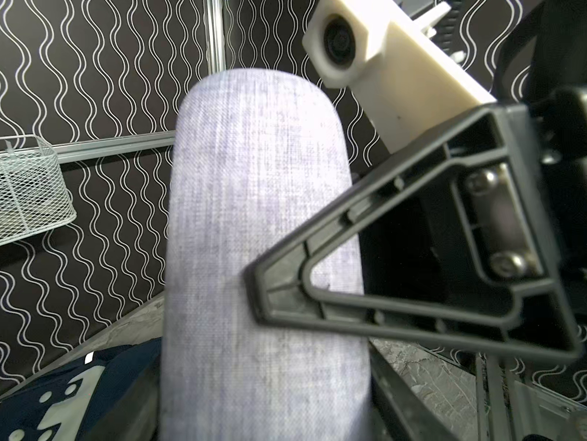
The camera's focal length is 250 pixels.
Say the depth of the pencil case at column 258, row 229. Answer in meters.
0.070 m
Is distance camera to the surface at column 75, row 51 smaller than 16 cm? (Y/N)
N
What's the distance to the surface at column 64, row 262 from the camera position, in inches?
19.0 in
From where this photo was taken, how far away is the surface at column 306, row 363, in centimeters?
6.8 cm
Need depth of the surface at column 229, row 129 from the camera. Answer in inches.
2.9 in
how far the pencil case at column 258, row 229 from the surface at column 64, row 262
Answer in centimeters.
63.1 cm
